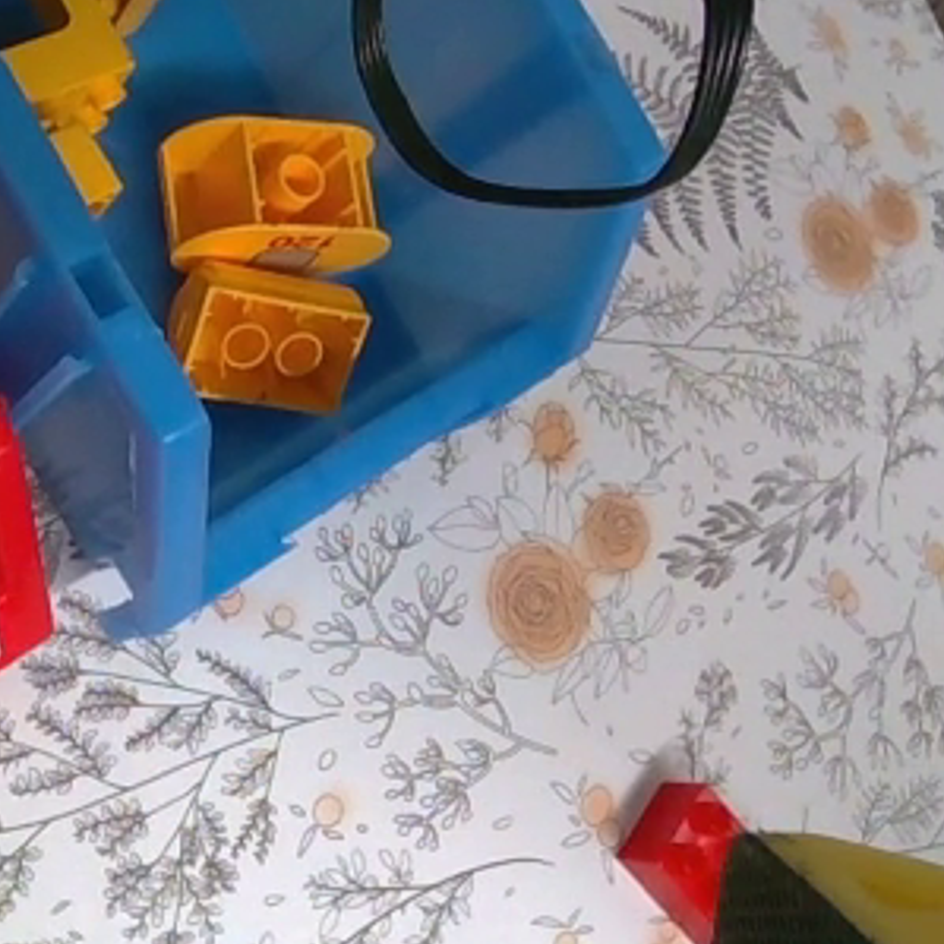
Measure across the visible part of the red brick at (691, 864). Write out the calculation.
Physical size ≈ 3.5 cm
Edges: (655, 897), (740, 822)
Apparent size = sqrt((740 - 655)^2 + (897 - 822)^2) = 113 px
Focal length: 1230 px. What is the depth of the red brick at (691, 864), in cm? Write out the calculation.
Distance = focal length * physical size / apparent size = 1230 * 3.5 / 113 = 38.1 cm
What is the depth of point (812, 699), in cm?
43.2
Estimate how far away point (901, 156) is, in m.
0.521
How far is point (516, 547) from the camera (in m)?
0.389
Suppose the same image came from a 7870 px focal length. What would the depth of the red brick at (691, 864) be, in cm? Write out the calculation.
Distance = focal length * physical size / apparent size = 7870 * 3.5 / 113 = 243.8 cm
